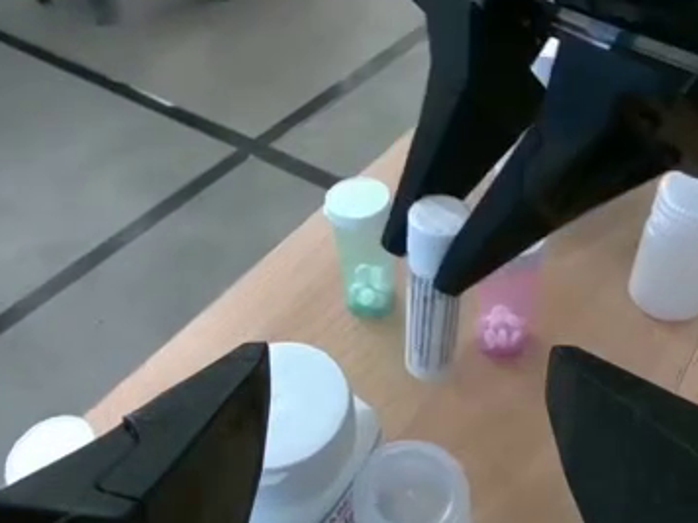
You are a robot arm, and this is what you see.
1. nearest to the jaws — the small white-capped vial near (430,308) or the white jar near (310,467)?
(A) the white jar
(B) the small white-capped vial
(A) the white jar
